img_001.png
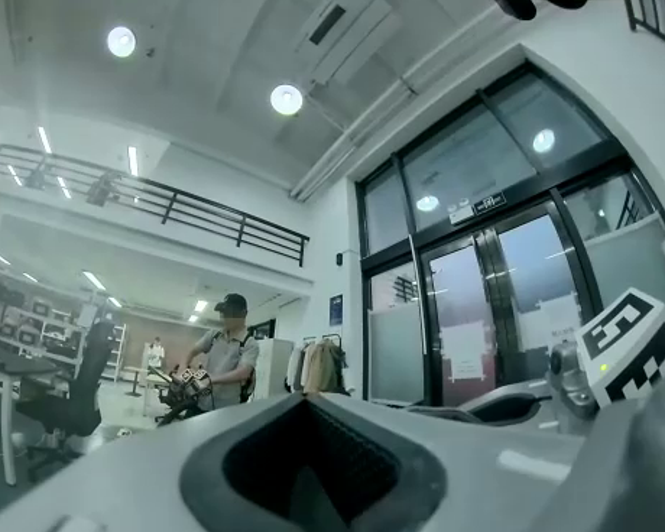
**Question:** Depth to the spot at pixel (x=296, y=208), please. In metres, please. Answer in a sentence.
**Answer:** The spot at pixel (x=296, y=208) has a depth from the camera of 4.55 m.

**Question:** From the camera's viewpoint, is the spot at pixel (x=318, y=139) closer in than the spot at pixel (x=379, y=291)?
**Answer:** Nope.

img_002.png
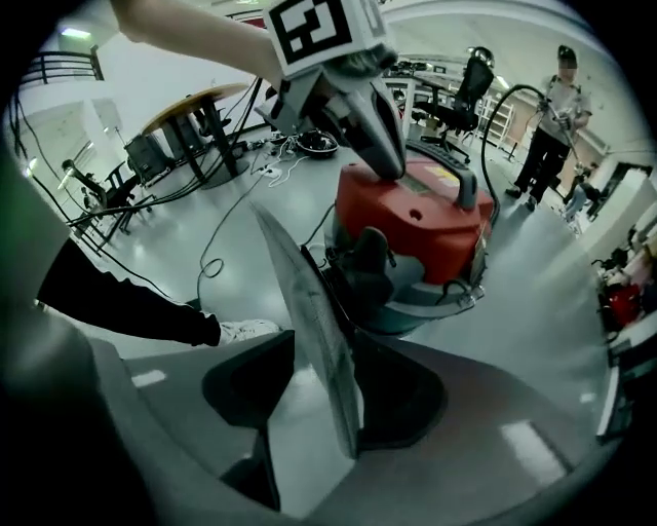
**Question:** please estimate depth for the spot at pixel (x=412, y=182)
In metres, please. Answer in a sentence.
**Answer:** The z-distance from the camera to the spot at pixel (x=412, y=182) is 0.16 m.

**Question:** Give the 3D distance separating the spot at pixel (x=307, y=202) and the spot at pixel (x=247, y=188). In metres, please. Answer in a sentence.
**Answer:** The actual distance between the spot at pixel (x=307, y=202) and the spot at pixel (x=247, y=188) is close to 0.55 m.

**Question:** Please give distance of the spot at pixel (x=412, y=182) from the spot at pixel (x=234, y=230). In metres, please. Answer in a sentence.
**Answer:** The actual distance between the spot at pixel (x=412, y=182) and the spot at pixel (x=234, y=230) is close to 0.87 m.

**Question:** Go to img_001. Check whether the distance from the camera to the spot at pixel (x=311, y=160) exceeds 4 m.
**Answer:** Yep.

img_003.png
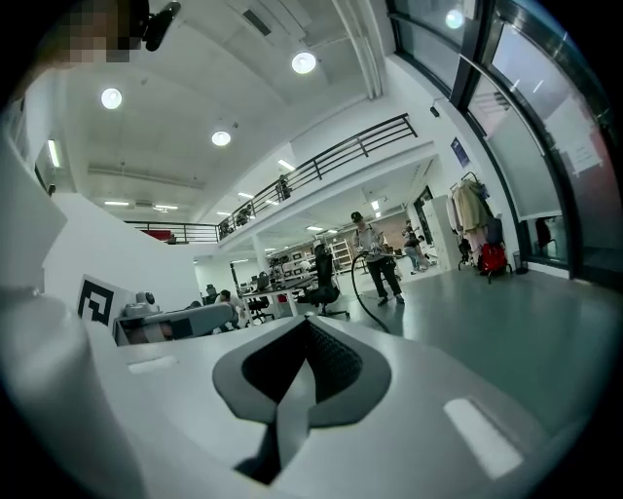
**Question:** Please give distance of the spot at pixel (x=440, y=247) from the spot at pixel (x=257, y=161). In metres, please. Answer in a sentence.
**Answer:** Between the spot at pixel (x=440, y=247) and the spot at pixel (x=257, y=161), the distance is 6.13 m.

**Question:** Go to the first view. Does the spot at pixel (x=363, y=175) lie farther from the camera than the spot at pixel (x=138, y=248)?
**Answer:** Yep.

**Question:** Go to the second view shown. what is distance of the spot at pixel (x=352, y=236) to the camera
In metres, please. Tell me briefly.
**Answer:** The spot at pixel (x=352, y=236) sits 0.18 m from the camera.

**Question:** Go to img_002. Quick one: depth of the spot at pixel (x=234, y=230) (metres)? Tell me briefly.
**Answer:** The spot at pixel (x=234, y=230) sits 0.77 m from the camera.

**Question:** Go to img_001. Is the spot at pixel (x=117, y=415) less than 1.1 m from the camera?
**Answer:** Nope.

